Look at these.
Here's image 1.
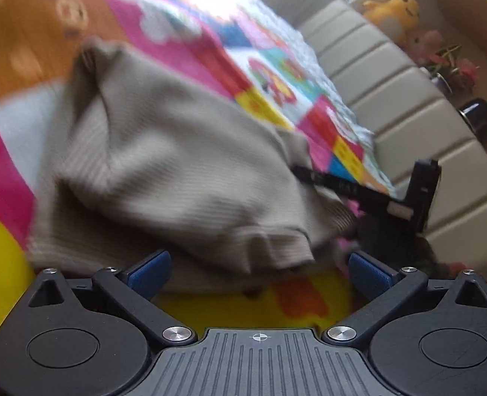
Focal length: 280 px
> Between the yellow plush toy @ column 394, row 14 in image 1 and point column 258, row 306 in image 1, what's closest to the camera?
It looks like point column 258, row 306 in image 1 is nearer.
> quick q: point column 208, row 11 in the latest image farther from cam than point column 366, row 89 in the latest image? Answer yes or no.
no
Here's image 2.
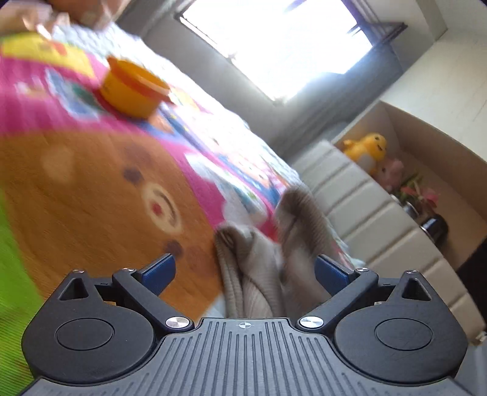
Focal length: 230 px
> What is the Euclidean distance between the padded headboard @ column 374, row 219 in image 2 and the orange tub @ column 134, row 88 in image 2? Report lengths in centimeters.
That's roughly 103.6 cm.
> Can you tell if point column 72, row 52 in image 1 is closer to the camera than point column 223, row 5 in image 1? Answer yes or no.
yes
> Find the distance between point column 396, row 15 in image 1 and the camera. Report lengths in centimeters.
That's 110.6 cm.
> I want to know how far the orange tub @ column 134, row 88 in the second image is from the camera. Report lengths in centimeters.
Approximately 27.4 cm.
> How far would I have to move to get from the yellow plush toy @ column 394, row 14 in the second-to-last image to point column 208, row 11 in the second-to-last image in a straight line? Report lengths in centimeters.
About 122.5 cm, straight-line.
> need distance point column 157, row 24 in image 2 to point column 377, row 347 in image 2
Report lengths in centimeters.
~227.4 cm
